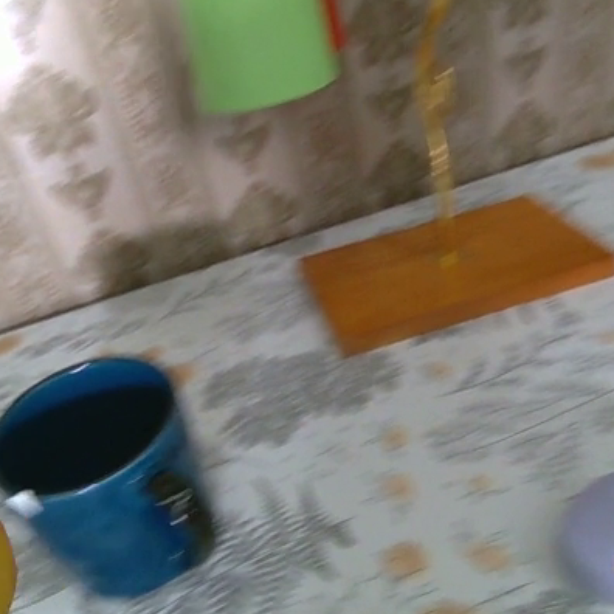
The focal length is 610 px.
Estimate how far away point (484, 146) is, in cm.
60.5
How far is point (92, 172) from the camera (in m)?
0.497
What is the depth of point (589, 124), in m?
0.634
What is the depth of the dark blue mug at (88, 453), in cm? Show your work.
True size: about 11.3 cm
Edge pixels: (61, 371), (136, 595)
Apparent size = sqrt((136 - 61)^2 + (595 - 371)^2) = 236 px
Distance = focal length * true size / apparent size = 610 * 11.3 / 236 = 29.2 cm
